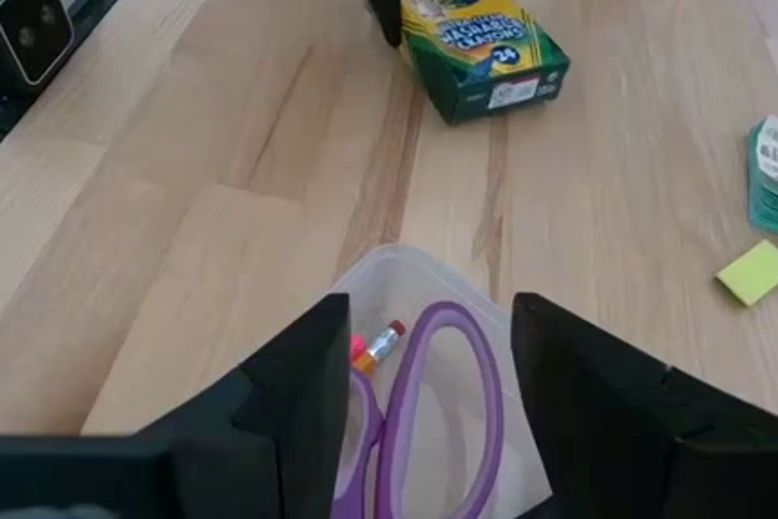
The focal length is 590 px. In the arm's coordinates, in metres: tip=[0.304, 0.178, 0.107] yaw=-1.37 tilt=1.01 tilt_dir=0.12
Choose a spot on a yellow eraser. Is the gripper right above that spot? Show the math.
Yellow eraser: pixel (762, 266)
Going straight down, the gripper lands at: (368, 452)
Error right in the picture ≈ 0.196 m
Error up in the picture ≈ 0.099 m
Picture right, in the arm's axes = (cos(yaw), sin(yaw)) = (cos(-1.37), sin(-1.37)) = (0.199, -0.980)
Picture up, in the arm's axes = (-sin(yaw), cos(yaw)) = (0.980, 0.199)
Move = error right * picture right + error up * picture up = 0.196 * (0.199, -0.980) + 0.099 * (0.980, 0.199) = (0.136, -0.172) m
New position = tip + move = (0.304, 0.178) + (0.136, -0.172) = (0.440, 0.006) m
Length of the move = sqrt(0.136^2 + (-0.172)^2) = 0.219 m
Lined up (within 0.02 m)? 0.219 >= 0.02, so no
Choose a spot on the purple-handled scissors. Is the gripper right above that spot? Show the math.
Purple-handled scissors: pixel (445, 313)
Going straight down, the gripper lands at: (368, 452)
Error right in the picture ≈ 0.027 m
Error up in the picture ≈ 0.049 m
Picture right, in the arm's axes = (cos(yaw), sin(yaw)) = (cos(-1.37), sin(-1.37)) = (0.199, -0.980)
Picture up, in the arm's axes = (-sin(yaw), cos(yaw)) = (0.980, 0.199)
Move = error right * picture right + error up * picture up = 0.027 * (0.199, -0.980) + 0.049 * (0.980, 0.199) = (0.053, -0.017) m
New position = tip + move = (0.304, 0.178) + (0.053, -0.017) = (0.357, 0.161) m
Length of the move = sqrt(0.053^2 + (-0.017)^2) = 0.056 m
Lined up (within 0.02 m)? 0.056 >= 0.02, so no
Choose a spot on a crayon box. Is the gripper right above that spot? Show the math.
Crayon box: pixel (485, 58)
Going straight down, the gripper lands at: (368, 452)
Error right in the picture ≈ 0.059 m
Error up in the picture ≈ 0.196 m
Picture right, in the arm's axes = (cos(yaw), sin(yaw)) = (cos(-1.37), sin(-1.37)) = (0.199, -0.980)
Picture up, in the arm's axes = (-sin(yaw), cos(yaw)) = (0.980, 0.199)
Move = error right * picture right + error up * picture up = 0.059 * (0.199, -0.980) + 0.196 * (0.980, 0.199) = (0.204, -0.019) m
New position = tip + move = (0.304, 0.178) + (0.204, -0.019) = (0.508, 0.159) m
Length of the move = sqrt(0.204^2 + (-0.019)^2) = 0.205 m
Lined up (within 0.02 m)? 0.205 >= 0.02, so no
